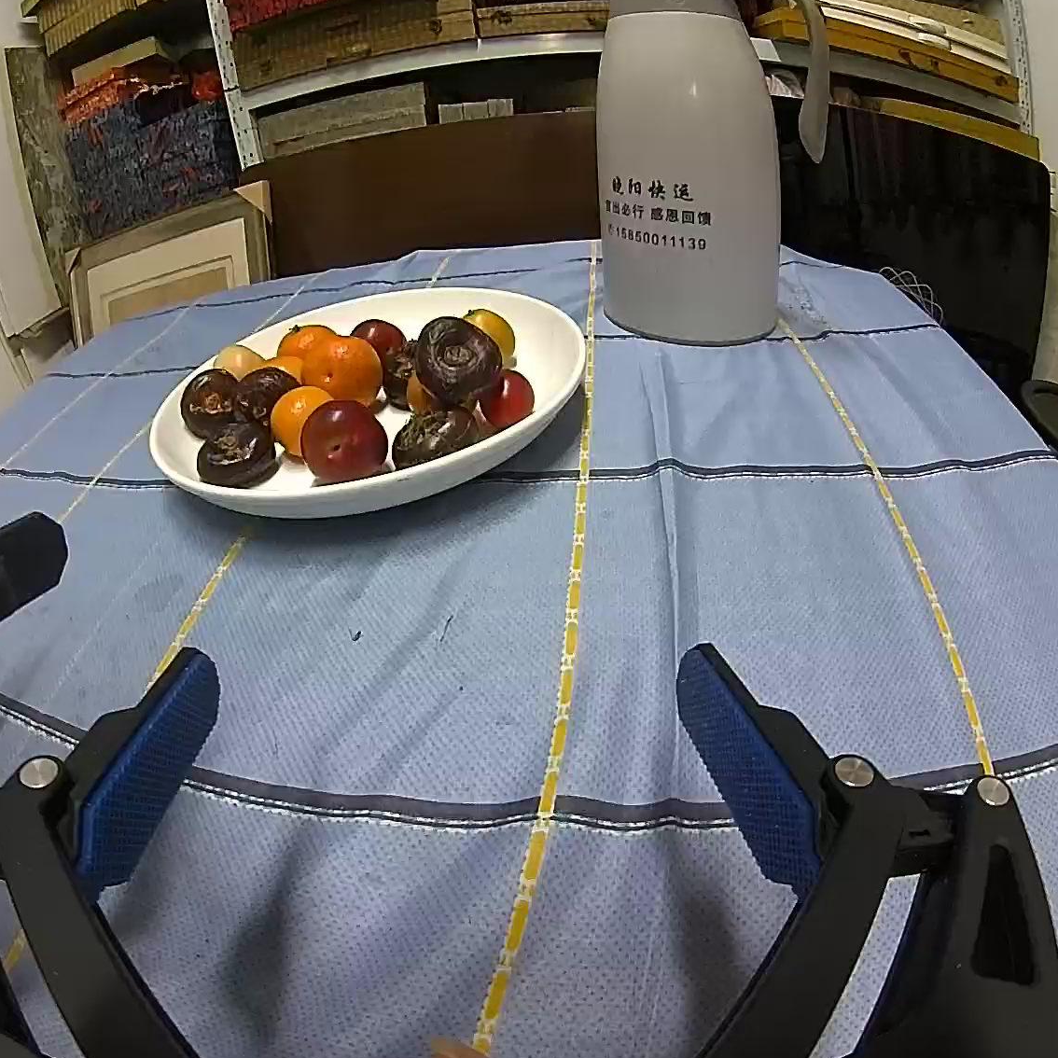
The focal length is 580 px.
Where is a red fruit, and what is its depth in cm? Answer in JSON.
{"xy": [344, 446], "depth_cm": 25.1}
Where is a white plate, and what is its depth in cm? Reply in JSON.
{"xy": [551, 349], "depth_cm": 33.1}
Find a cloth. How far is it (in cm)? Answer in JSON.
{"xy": [318, 905], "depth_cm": 12.8}
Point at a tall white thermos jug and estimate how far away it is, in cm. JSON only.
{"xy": [687, 138], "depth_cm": 28.9}
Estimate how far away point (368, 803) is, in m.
0.155
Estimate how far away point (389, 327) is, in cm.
34.9
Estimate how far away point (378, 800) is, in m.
0.156
